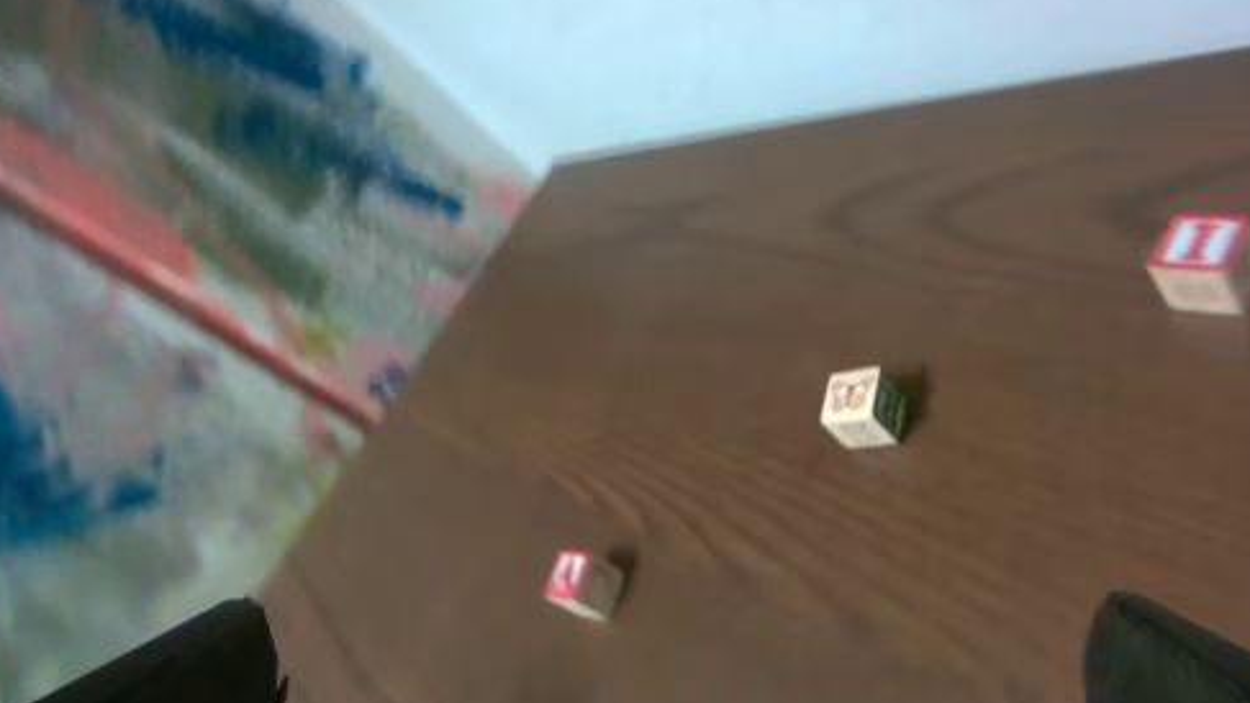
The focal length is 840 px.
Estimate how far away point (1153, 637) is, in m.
0.083
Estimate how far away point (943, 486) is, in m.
0.389
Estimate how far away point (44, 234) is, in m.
0.907
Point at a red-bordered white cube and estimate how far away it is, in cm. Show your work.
Location: (586, 581)
Endpoints: (554, 569), (617, 598)
Apparent size = sqrt((617 - 554)^2 + (598 - 569)^2) = 69 px
Real size ≈ 4.1 cm
Distance = focal length * real size / apparent size = 840 * 4.1 / 69 = 49.9 cm
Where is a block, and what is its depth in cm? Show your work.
Location: (1207, 260)
Endpoints: (1205, 310), (1210, 215)
Apparent size = sqrt((1210 - 1205)^2 + (310 - 215)^2) = 95 px
Real size ≈ 3.9 cm
Distance = focal length * real size / apparent size = 840 * 3.9 / 95 = 34.5 cm
